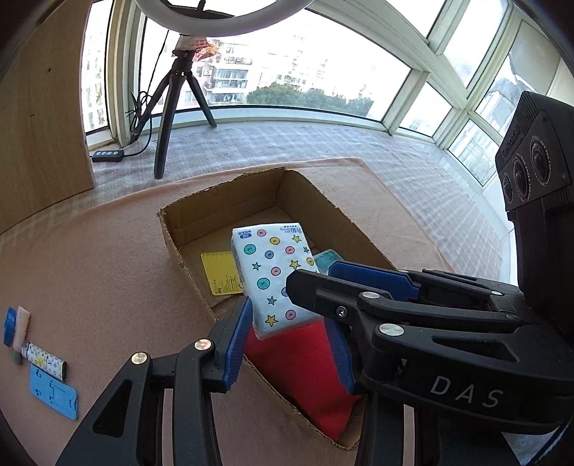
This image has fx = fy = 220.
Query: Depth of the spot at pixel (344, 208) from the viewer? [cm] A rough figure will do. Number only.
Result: 36
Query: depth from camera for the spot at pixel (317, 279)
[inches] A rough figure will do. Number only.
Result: 4
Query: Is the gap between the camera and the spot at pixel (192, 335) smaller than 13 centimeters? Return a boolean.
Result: False
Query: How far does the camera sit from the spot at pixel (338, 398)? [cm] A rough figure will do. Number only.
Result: 13
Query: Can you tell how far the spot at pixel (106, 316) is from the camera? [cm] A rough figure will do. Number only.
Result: 16
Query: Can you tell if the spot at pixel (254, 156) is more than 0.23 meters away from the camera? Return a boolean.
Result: True
